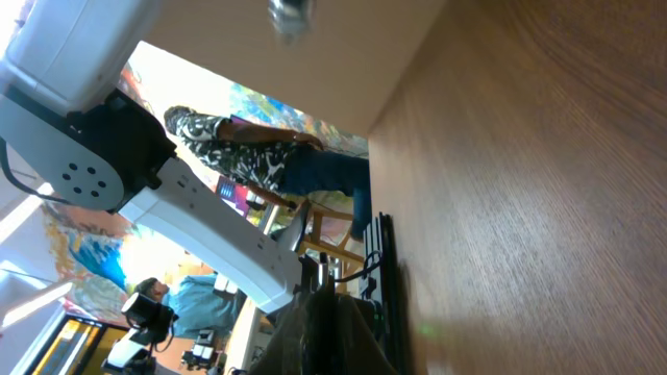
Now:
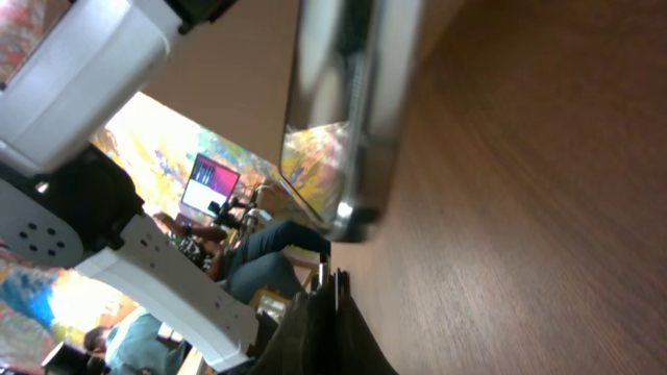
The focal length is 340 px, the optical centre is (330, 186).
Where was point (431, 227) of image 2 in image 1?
[481, 157]
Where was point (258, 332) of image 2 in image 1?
[303, 274]
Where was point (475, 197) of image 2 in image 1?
[534, 116]
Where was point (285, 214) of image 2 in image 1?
hidden
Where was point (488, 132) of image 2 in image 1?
[548, 39]
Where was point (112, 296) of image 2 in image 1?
[171, 257]
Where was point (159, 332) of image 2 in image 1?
[215, 286]
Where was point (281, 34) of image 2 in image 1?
out of view
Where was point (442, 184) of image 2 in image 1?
[492, 109]
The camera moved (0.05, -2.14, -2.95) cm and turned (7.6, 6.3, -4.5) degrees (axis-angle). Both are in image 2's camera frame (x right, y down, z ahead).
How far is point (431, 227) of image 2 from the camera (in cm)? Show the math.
In image 1: (481, 157)
Lens distortion: small
Corrected for the turn = (481, 157) rotated by (-7.6, -6.3, 4.5) degrees = (438, 212)
Shift in y = 212 - 227 = -15 px
Pixels from centre = 212 - 186 = 26 px
Depth = (focal length · move down - pixels from centre · move ahead) / shift = (340 · (-2.14) - 26 · (-2.95)) / (-15) = (-727.6 - (-76.7)) / (-15) = -650.9 / (-15) = 43.4 cm
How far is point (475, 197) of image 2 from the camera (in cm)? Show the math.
In image 1: (534, 116)
Lens distortion: small
Corrected for the turn = (534, 116) rotated by (-7.6, -6.3, 4.5) degrees = (486, 178)
Shift in y = 178 - 197 = -19 px
Pixels from centre = 178 - 186 = -8 px
Depth = (focal length · move down - pixels from centre · move ahead) / shift = (340 · (-2.14) - (-8) · (-2.95)) / (-19) = (-727.6 - 23.6) / (-19) = -751.2 / (-19) = 39.5 cm
